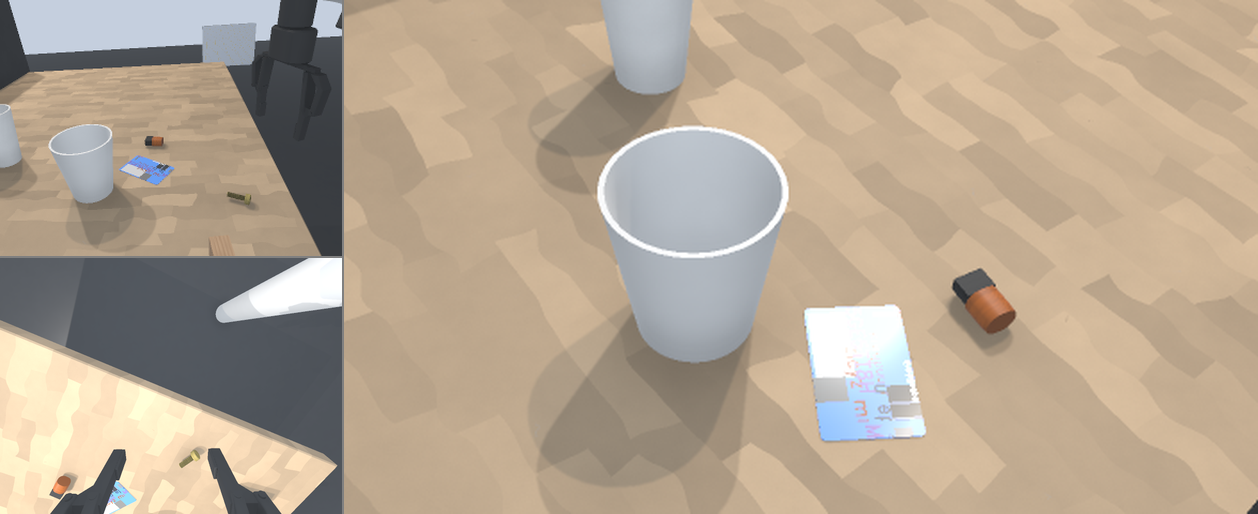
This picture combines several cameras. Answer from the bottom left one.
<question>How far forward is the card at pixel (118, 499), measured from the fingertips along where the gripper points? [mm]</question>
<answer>96 mm</answer>
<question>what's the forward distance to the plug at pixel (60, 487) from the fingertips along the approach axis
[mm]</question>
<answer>81 mm</answer>
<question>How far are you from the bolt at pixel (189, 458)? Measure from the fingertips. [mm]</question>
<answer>116 mm</answer>
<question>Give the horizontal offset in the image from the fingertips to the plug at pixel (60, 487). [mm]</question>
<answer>171 mm left</answer>
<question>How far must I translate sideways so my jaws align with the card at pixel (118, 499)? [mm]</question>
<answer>87 mm left</answer>
